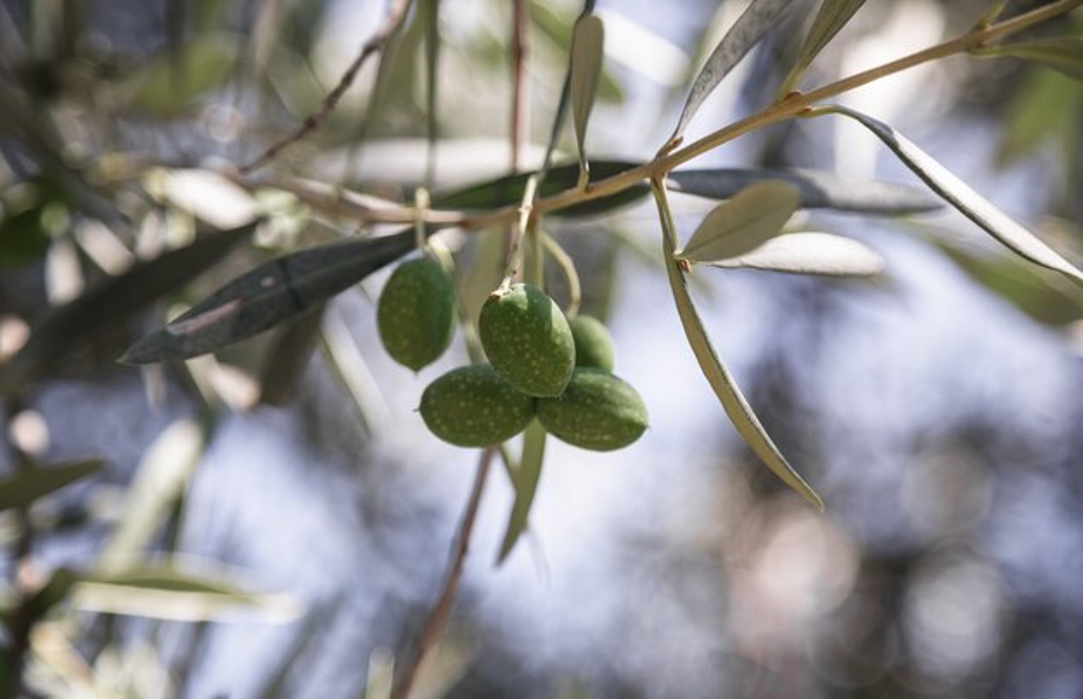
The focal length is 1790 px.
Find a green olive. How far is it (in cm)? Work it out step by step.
Pixel: (528, 339)
Edge pixels: (499, 289), (559, 393)
Size in the image = sqrt((559 - 499)^2 + (393 - 289)^2) = 120 px
Real size: about 1.9 cm
Distance = focal length * real size / size in the image = 1790 * 1.9 / 120 = 28.3 cm
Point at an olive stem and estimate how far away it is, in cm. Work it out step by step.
Pixel: (568, 274)
Edge pixels: (545, 232), (578, 312)
Size in the image = sqrt((578 - 545)^2 + (312 - 232)^2) = 87 px
Real size: about 1.6 cm
Distance = focal length * real size / size in the image = 1790 * 1.6 / 87 = 32.9 cm
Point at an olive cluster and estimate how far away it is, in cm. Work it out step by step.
Pixel: (516, 365)
Edge pixels: (378, 307), (644, 424)
Size in the image = sqrt((644 - 378)^2 + (424 - 307)^2) = 291 px
Real size: about 4.9 cm
Distance = focal length * real size / size in the image = 1790 * 4.9 / 291 = 30.1 cm
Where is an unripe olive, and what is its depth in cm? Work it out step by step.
Pixel: (474, 407)
Edge pixels: (421, 402), (533, 412)
Size in the image = sqrt((533 - 421)^2 + (412 - 402)^2) = 112 px
Real size: about 1.9 cm
Distance = focal length * real size / size in the image = 1790 * 1.9 / 112 = 30.4 cm
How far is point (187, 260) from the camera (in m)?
0.39
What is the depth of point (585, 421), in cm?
30.2
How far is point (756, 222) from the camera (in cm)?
29.2
